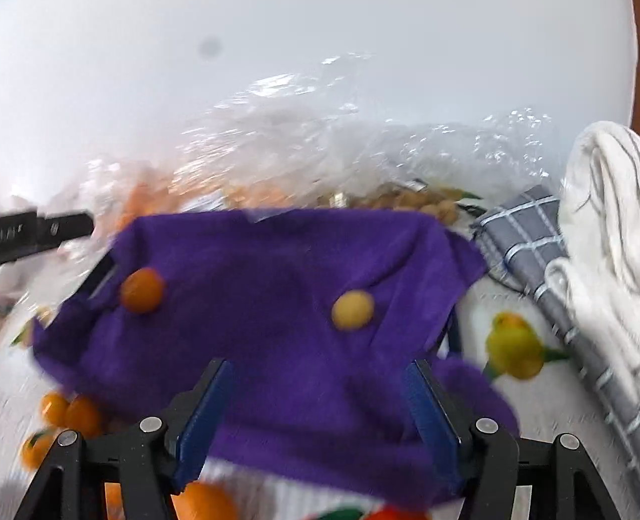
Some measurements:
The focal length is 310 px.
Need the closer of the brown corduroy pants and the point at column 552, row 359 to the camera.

I don't see the brown corduroy pants anywhere in the frame.

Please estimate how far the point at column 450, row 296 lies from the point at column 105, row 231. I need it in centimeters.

37.0 cm

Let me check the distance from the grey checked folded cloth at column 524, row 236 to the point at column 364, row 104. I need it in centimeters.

19.4 cm

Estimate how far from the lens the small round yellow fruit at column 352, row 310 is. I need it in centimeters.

20.1 cm

